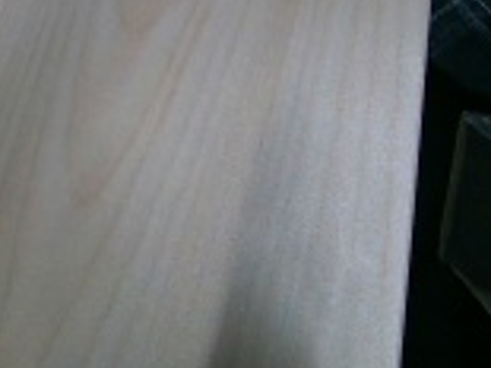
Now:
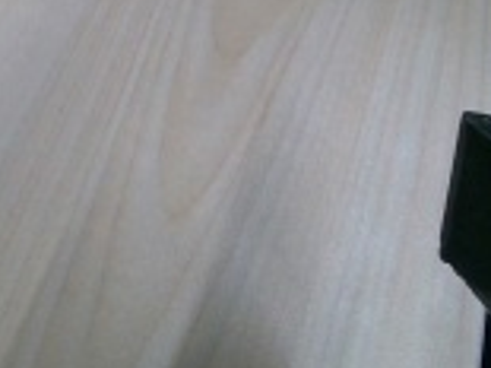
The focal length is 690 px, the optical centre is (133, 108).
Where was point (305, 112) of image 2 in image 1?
[217, 82]
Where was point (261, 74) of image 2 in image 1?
[170, 47]
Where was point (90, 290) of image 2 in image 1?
out of view
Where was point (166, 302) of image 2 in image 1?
[77, 290]
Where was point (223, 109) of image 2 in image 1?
[131, 86]
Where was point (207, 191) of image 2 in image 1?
[117, 173]
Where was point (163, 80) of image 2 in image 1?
[68, 62]
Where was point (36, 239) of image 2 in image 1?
out of view
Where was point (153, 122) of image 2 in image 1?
[59, 106]
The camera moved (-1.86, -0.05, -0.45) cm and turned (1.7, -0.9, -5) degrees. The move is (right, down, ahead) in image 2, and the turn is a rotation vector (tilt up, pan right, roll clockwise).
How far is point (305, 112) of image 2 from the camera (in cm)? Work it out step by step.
Match in image 1: (217, 82)
Lens distortion: small
With the camera's turn undone = (217, 82) rotated by (-1.7, 0.9, 5) degrees = (229, 110)
Disparity in x = 229 - 305 = -76 px
Pixels from centre = 229 - 133 = 96 px
Depth = (focal length · move right - pixels from centre · move ahead) / disparity = (690 · (-1.86) - 96 · (-0.45)) / (-76) = (-1283.4 - (-43.2)) / (-76) = -1240.2 / (-76) = 16.3 cm
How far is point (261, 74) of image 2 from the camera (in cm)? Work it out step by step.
Match in image 1: (170, 47)
Lens distortion: small
With the camera's turn undone = (170, 47) rotated by (-1.7, 0.9, 5) degrees = (185, 71)
Disparity in x = 185 - 261 = -76 px
Pixels from centre = 185 - 133 = 52 px
Depth = (focal length · move right - pixels from centre · move ahead) / disparity = (690 · (-1.86) - 52 · (-0.45)) / (-76) = (-1283.4 - (-23.4)) / (-76) = -1260 / (-76) = 16.6 cm
